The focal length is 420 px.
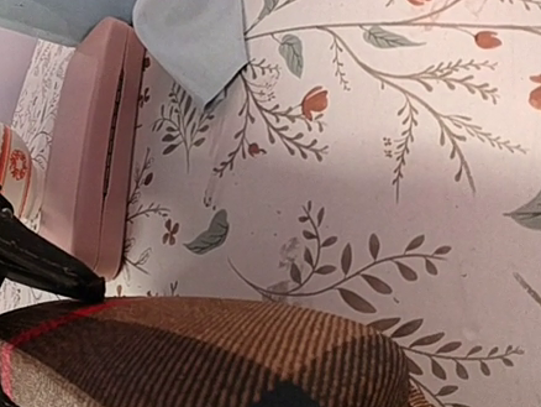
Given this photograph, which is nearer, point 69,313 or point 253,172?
point 69,313

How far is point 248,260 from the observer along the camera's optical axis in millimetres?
149

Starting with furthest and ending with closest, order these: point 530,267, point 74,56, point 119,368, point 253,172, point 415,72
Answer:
point 74,56
point 253,172
point 415,72
point 530,267
point 119,368

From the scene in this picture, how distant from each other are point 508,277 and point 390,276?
3.3 cm

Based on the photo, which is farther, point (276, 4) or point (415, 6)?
point (276, 4)

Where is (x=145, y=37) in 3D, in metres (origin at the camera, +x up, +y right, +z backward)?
(0.076, -0.055, -0.175)

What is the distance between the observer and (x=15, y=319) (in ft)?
0.307

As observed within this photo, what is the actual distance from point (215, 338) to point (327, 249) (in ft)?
0.218

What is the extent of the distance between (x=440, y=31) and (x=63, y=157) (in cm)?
20.6

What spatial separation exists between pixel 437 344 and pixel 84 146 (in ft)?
0.619

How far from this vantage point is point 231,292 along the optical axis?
0.498 ft

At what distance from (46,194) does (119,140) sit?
2.57 inches

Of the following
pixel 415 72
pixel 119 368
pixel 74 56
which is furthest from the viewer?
pixel 74 56

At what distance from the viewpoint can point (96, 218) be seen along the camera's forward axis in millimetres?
202

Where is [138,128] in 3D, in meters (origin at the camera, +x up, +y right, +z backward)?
(0.044, -0.074, -0.230)

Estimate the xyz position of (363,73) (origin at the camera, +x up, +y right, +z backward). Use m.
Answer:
(0.042, 0.031, -0.131)

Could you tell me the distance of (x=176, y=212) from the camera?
18.6 centimetres

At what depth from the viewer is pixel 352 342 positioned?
0.068m

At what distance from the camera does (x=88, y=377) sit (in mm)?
60

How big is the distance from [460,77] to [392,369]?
83 mm

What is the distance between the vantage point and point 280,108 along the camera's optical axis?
0.155m

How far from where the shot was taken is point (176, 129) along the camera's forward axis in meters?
0.201

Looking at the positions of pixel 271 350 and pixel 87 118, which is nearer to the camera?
pixel 271 350
